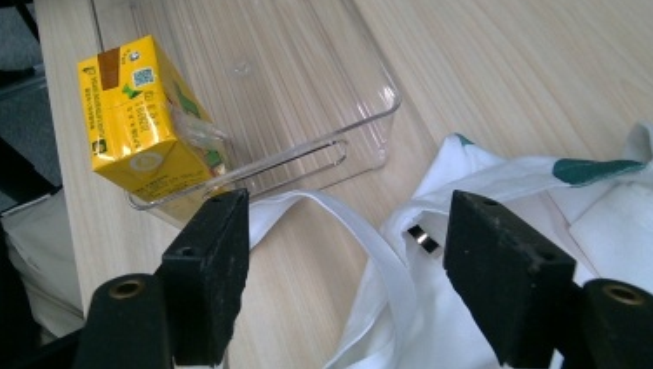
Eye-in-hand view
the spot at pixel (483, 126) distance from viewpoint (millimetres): 282
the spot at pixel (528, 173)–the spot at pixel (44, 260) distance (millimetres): 420
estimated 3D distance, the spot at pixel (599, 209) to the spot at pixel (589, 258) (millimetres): 29
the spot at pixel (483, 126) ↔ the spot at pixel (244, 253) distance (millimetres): 240
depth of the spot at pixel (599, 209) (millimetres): 218
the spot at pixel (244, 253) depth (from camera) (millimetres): 92
